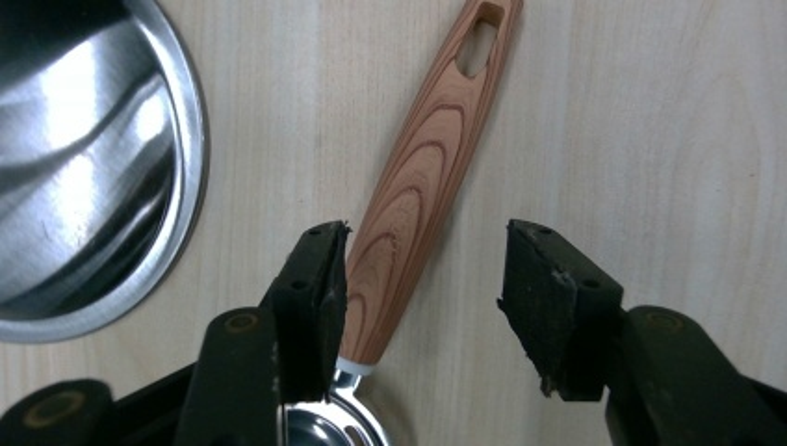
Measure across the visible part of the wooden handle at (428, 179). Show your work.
True size ≈ 2.3 cm
Edges: (389, 162), (455, 191)
Size in the image = √((455 − 389)² + (191 − 162)²) = 72 px
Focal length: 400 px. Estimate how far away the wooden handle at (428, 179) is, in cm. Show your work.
Distance = focal length × true size ÷ size in the image = 400 × 2.3 ÷ 72 = 12.8 cm
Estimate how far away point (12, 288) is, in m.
0.148
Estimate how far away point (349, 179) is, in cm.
14.1
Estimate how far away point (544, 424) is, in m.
0.145
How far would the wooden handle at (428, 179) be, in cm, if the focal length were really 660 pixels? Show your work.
Distance = focal length × true size ÷ size in the image = 660 × 2.3 ÷ 72 = 21.1 cm
